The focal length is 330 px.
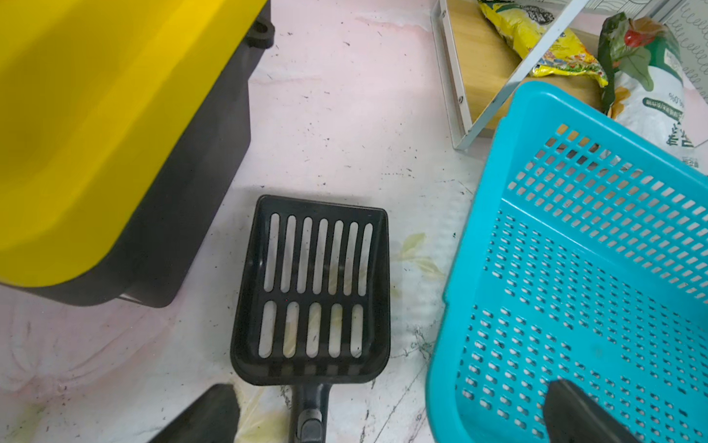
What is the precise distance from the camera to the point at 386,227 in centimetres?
24.9

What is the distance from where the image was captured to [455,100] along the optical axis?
365mm

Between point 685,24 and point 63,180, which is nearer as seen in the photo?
point 63,180

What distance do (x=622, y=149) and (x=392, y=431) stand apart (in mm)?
266

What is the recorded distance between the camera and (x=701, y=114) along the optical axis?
18.64 inches

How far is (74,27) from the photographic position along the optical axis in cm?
9.6

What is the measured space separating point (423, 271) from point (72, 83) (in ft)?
0.771

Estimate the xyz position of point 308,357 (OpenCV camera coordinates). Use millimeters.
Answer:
(-30, 88, 234)

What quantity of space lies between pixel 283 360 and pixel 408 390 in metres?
0.091

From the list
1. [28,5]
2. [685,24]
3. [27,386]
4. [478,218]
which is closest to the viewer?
[28,5]

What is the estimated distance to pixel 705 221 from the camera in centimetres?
24.1

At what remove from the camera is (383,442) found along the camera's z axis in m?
0.221

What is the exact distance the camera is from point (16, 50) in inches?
3.35

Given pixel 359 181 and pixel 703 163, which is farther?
pixel 703 163

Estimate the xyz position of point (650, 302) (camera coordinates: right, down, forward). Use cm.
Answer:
(29.4, 7.5, 29.2)

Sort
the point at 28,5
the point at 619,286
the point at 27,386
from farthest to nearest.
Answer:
the point at 619,286 → the point at 27,386 → the point at 28,5

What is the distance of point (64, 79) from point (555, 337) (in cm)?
32.1

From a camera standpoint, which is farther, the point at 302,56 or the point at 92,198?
the point at 302,56

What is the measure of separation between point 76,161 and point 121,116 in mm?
18

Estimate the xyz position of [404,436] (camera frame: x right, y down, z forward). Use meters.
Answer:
(0.036, 0.138, 0.224)

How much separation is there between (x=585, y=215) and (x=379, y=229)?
0.659ft

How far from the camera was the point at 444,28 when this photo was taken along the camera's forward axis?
0.372 metres

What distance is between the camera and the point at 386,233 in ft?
0.818
